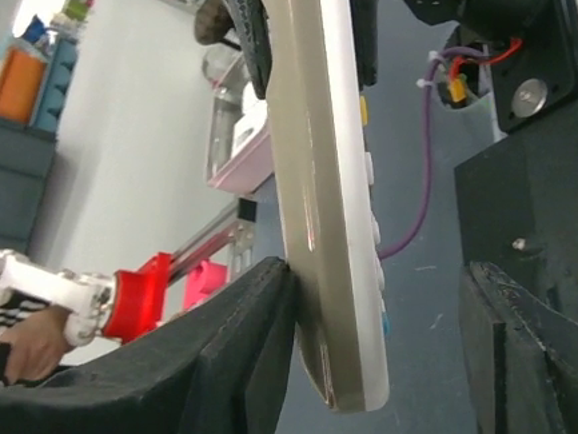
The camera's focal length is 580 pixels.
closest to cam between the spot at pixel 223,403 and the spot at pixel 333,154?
That's the spot at pixel 223,403.
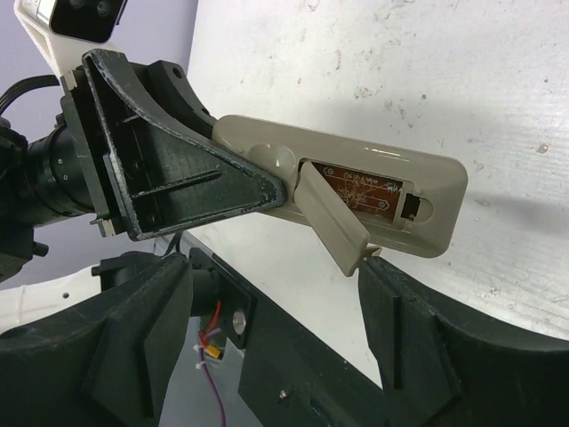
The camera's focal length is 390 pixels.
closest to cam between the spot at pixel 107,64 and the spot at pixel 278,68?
That's the spot at pixel 107,64.
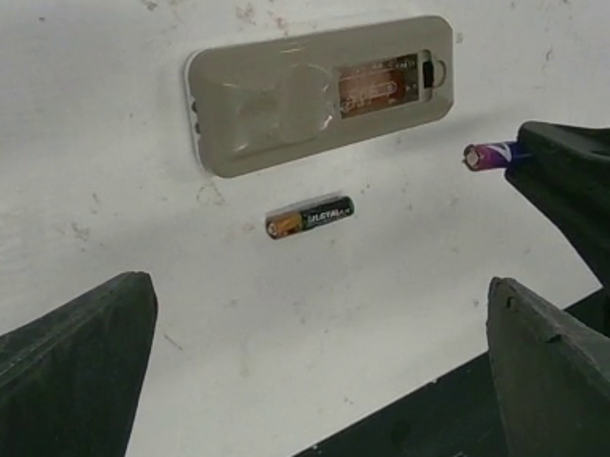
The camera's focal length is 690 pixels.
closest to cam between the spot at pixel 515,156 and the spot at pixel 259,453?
That's the spot at pixel 515,156.
